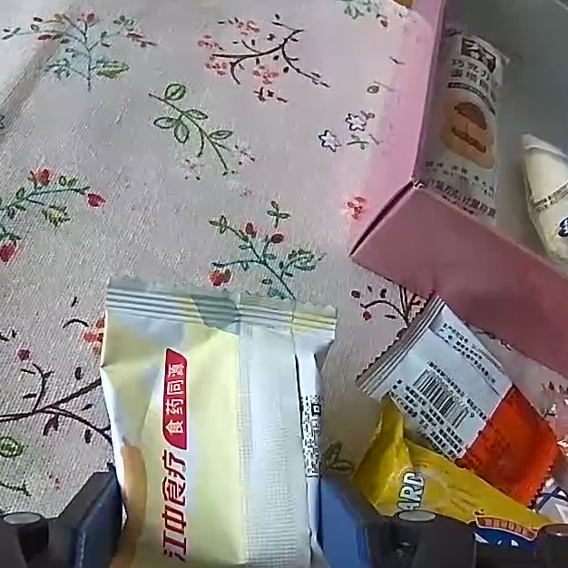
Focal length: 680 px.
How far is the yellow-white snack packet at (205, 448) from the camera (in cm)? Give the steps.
Actual size ≈ 4.5 cm
Opposite edges: (112, 441), (318, 458)
Size in the image = √((318 - 112)² + (458 - 441)²) = 207 px
Distance = focal length × actual size / size in the image = 680 × 4.5 / 207 = 14.8 cm
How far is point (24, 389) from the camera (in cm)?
18.2
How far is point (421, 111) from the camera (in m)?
0.21
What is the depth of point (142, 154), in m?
0.23
